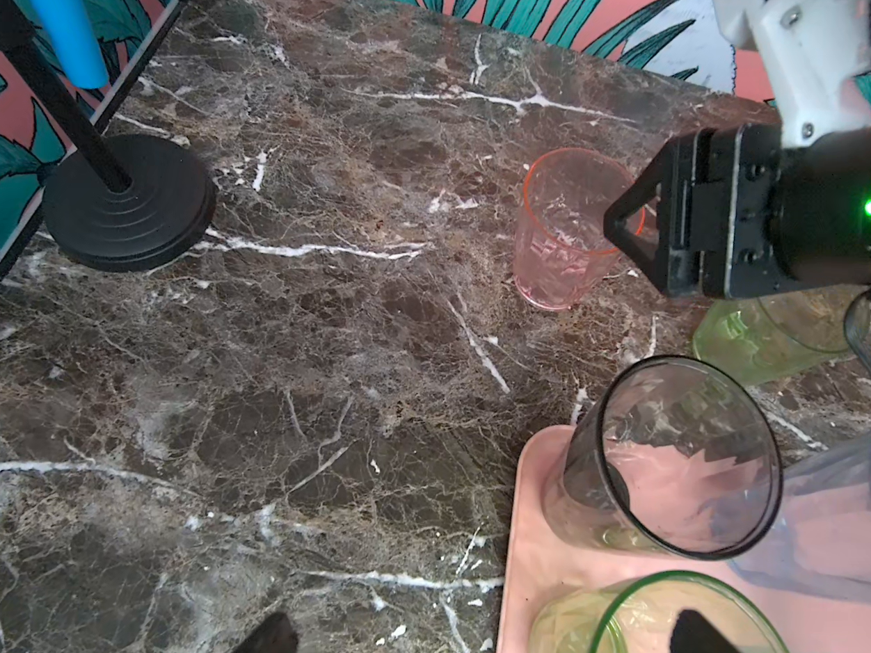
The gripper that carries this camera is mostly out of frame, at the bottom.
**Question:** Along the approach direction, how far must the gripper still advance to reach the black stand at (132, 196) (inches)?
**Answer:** Close to 12.0 in.

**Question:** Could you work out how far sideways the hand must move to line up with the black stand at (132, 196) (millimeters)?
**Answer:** Something like 250 mm left.

